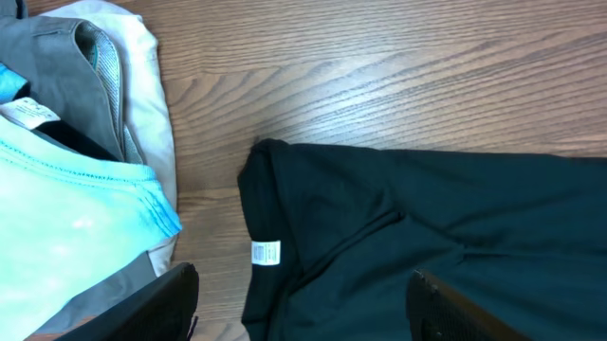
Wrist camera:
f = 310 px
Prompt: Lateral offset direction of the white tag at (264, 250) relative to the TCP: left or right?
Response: left

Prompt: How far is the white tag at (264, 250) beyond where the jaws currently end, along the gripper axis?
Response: 7.9 inches

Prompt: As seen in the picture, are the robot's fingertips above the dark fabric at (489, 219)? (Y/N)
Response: N

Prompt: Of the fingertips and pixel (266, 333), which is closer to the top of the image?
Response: the fingertips

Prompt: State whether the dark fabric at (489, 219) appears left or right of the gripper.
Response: right

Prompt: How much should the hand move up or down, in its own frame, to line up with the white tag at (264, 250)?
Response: down 6.3 inches

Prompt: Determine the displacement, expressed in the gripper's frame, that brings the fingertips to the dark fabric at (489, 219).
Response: right 8.5 inches, down 5.2 inches, forward 8.8 inches

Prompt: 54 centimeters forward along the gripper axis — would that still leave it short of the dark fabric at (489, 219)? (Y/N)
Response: N

